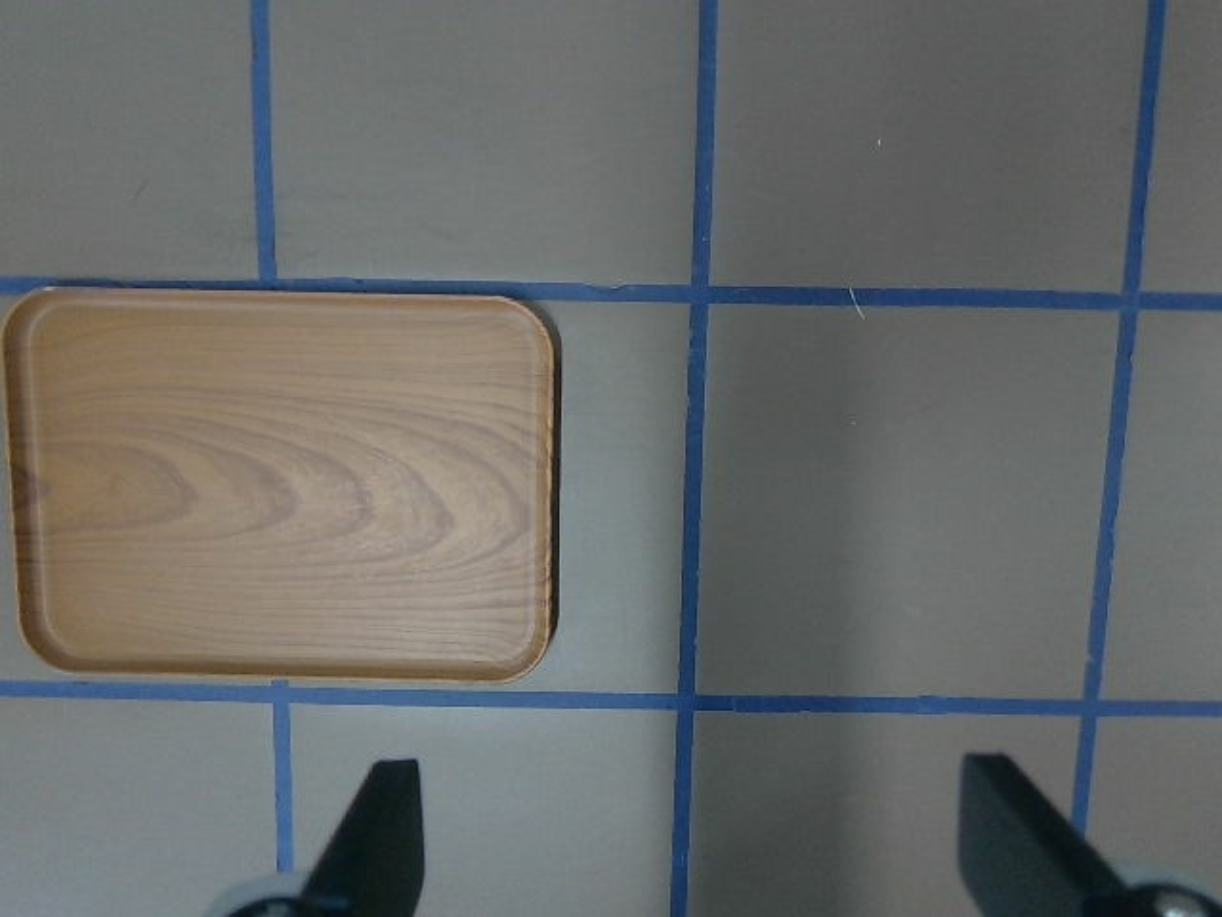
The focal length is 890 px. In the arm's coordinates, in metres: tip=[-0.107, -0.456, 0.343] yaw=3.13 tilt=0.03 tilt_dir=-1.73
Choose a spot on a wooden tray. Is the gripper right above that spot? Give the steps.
Wooden tray: pixel (270, 482)
Where the gripper would land: (640, 508)
Error right in the image ≈ -0.214 m
Error up in the image ≈ 0.020 m
Image right, in the arm's axes = (cos(yaw), sin(yaw)) = (cos(3.13), sin(3.13)) = (-1.000, 0.012)
Image up, in the arm's axes = (-sin(yaw), cos(yaw)) = (-0.012, -1.000)
Move = error right × image right + error up × image up = -0.214 × (-1.000, 0.012) + 0.020 × (-0.012, -1.000) = (0.214, -0.023) m
Target = tip + move = (-0.107, -0.456) + (0.214, -0.023) = (0.107, -0.479) m
Distance to move = √(0.214² + (-0.023)²) = 0.215 m
Lined up (within 0.02 m)? 0.215 ≥ 0.02, so no
